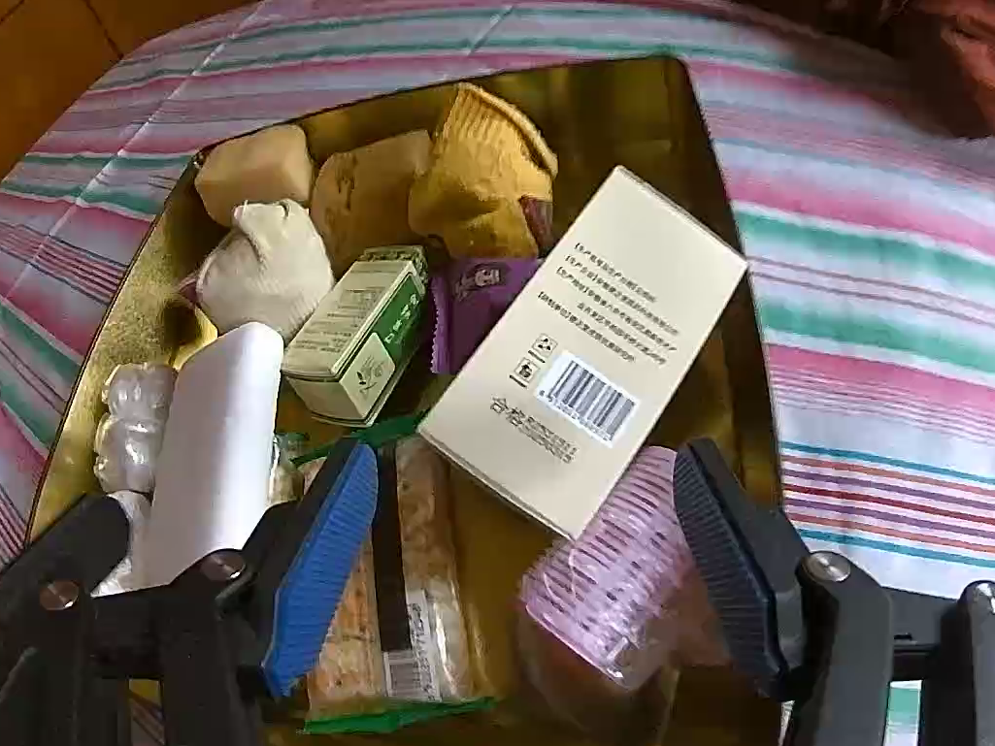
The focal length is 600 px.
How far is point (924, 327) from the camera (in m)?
0.20
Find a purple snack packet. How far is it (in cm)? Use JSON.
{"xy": [469, 290], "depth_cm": 22.0}
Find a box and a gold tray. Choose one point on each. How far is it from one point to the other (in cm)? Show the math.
Box: at (549, 408), depth ≈ 15.1 cm
Gold tray: at (701, 737), depth ≈ 13.6 cm
Difference across the image ≈ 11.4 cm
Depth difference = 15.1 - 13.6 = 1.5 cm
Total distance = √(difference across the image² + depth difference²) = √(11.4² + 1.5²) = 11.5 cm
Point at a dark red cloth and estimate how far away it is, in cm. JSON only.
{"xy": [965, 32], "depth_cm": 24.0}
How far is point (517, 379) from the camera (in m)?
0.15
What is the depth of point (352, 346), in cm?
20.2
